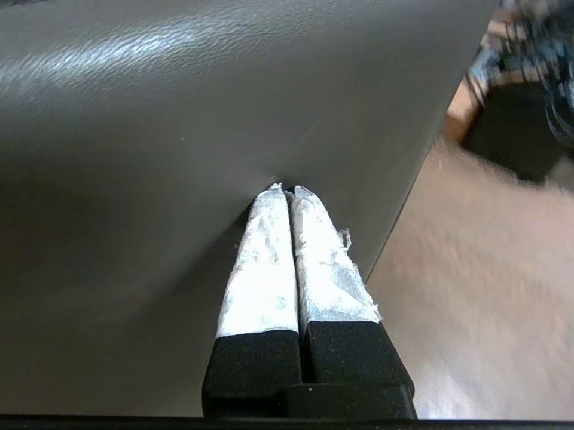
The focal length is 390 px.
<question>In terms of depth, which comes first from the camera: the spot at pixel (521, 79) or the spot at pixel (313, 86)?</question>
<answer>Closer: the spot at pixel (313, 86)</answer>
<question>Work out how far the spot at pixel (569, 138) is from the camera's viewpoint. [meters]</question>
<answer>I'd estimate 1.179 metres.</answer>
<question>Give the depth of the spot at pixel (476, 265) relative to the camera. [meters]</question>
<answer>It's 1.080 metres away.</answer>
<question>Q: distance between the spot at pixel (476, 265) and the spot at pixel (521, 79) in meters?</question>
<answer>Best guess: 0.582 metres.</answer>
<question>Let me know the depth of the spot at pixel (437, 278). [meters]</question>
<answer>1.036 metres.</answer>
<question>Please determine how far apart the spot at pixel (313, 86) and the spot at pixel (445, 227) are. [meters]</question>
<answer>Just about 1.125 metres.</answer>
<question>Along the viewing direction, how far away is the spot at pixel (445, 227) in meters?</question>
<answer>1.162 metres or so.</answer>
